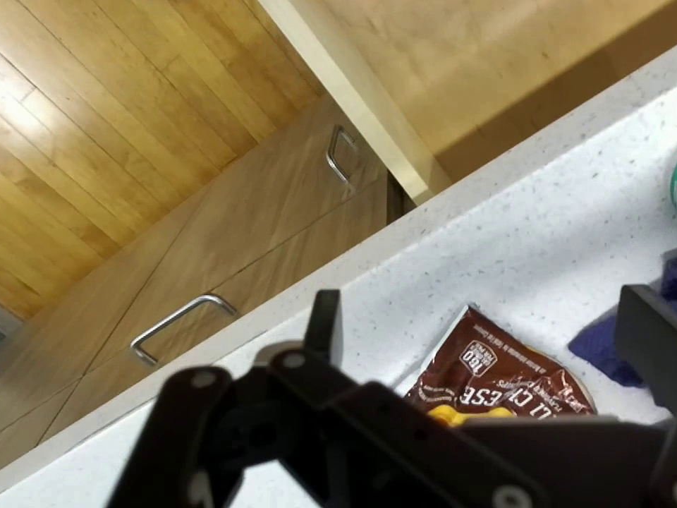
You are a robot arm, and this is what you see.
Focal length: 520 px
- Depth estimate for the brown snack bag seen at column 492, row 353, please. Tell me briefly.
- Approximately 277 mm.
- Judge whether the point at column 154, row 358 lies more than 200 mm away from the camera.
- Yes.
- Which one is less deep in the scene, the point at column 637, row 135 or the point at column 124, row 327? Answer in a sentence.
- The point at column 637, row 135 is in front.
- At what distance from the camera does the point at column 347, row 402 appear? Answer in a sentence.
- The camera is 94 mm from the point at column 347, row 402.
